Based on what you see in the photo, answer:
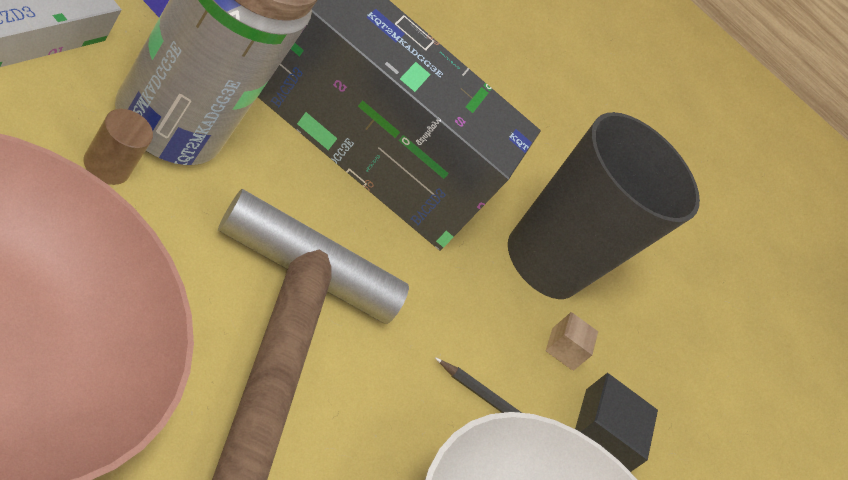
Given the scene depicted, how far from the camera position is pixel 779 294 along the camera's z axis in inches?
37.60

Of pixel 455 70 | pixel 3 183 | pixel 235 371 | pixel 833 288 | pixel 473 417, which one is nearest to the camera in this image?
pixel 3 183

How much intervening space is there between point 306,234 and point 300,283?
0.111 feet

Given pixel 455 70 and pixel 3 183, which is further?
pixel 455 70

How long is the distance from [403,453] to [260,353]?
9.9 centimetres

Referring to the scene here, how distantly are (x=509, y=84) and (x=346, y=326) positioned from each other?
318mm

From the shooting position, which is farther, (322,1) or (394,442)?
(322,1)

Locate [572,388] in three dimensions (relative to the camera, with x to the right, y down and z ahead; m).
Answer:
(0.094, 0.094, 0.748)

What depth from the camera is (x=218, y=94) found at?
62.7 centimetres

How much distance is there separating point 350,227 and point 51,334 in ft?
0.709

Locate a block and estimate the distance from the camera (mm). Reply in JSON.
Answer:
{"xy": [618, 421], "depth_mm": 716}

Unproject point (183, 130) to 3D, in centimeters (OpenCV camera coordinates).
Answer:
(-13.1, -6.0, 64.5)

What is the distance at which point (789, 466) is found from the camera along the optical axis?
2.708 ft

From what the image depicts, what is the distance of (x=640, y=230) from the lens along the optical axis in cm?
72.4

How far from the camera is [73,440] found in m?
0.521

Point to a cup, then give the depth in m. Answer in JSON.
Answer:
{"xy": [599, 211], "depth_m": 0.723}

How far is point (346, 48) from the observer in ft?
2.300

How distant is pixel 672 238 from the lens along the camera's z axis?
3.006 feet

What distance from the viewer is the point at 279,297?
63.6 centimetres
